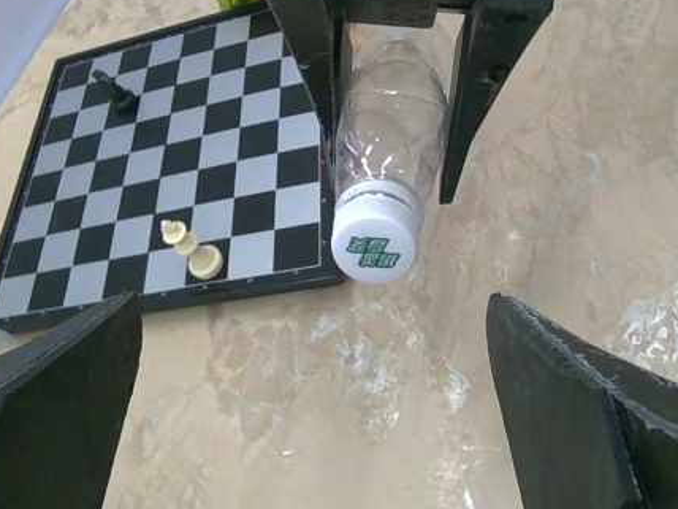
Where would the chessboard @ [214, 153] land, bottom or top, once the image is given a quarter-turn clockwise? top
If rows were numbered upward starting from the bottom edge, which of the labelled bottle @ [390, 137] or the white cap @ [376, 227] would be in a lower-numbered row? the white cap
